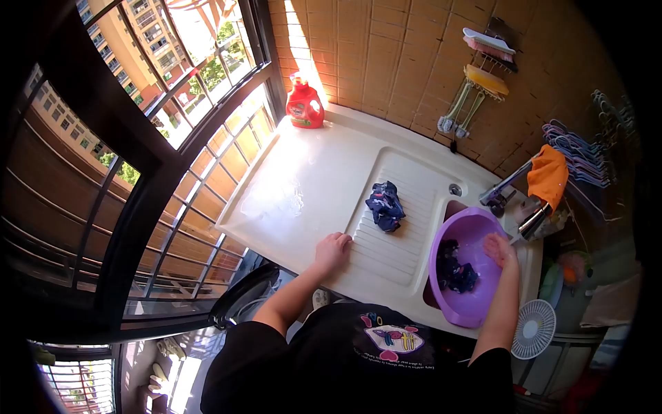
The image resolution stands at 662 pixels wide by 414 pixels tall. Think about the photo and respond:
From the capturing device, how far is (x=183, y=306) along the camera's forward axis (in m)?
1.260

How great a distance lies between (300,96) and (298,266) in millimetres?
559

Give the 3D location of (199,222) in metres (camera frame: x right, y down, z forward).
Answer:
(-1.082, 0.080, 1.568)

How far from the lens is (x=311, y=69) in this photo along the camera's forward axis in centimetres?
64.9

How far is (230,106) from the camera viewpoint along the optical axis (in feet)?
1.904

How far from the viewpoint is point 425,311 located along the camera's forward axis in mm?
533

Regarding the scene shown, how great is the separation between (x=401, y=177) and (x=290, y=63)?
1.984ft

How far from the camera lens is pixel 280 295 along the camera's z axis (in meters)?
0.421

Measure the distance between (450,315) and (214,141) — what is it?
1642 mm

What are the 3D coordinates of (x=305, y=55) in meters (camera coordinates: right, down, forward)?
(-0.075, -0.551, 0.593)

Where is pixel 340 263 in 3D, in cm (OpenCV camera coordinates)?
(3.8, 14.0, 57.7)

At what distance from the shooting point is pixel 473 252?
73.2cm

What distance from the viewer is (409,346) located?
0.265 m

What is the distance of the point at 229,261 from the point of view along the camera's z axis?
182.7 cm

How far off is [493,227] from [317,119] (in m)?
0.790

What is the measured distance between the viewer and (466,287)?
67.8 centimetres

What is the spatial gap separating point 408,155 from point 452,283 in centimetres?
53.2
